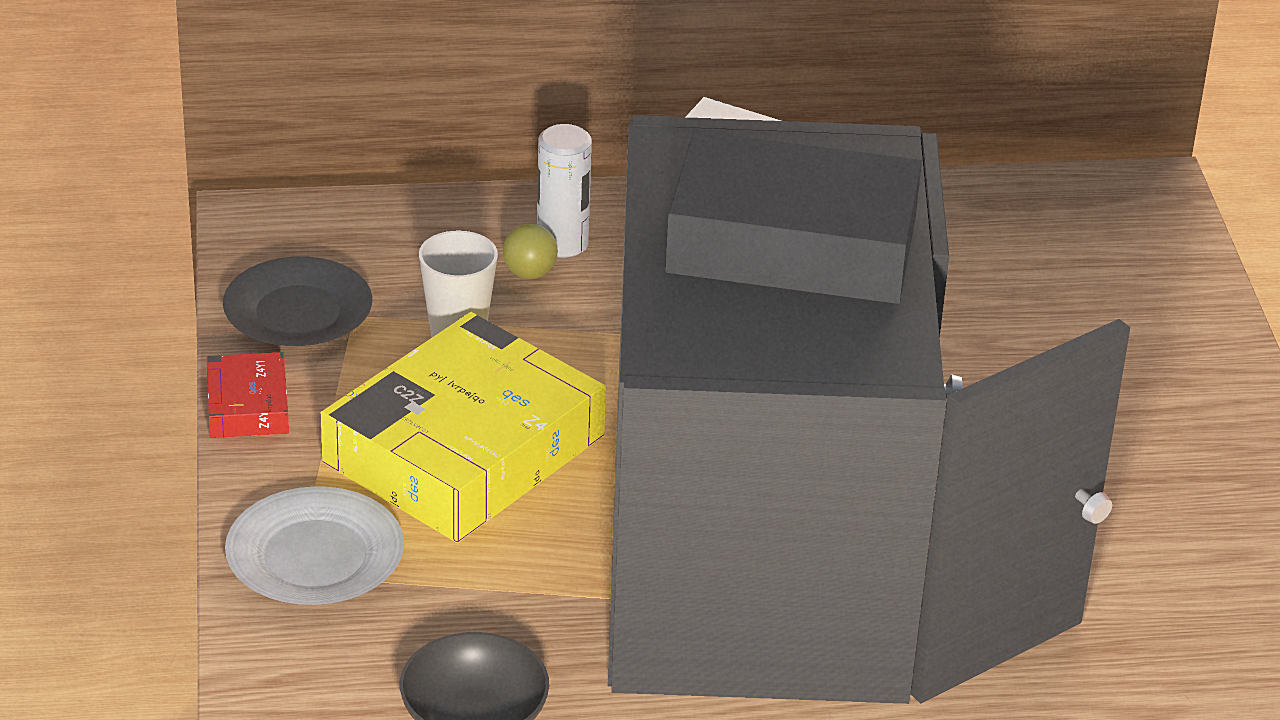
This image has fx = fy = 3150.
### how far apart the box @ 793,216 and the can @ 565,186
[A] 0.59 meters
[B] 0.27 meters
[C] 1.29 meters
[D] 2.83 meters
[A] 0.59 meters

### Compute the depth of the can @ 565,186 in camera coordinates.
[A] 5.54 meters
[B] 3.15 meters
[B] 3.15 meters

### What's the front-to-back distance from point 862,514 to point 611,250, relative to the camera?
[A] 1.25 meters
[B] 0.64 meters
[B] 0.64 meters

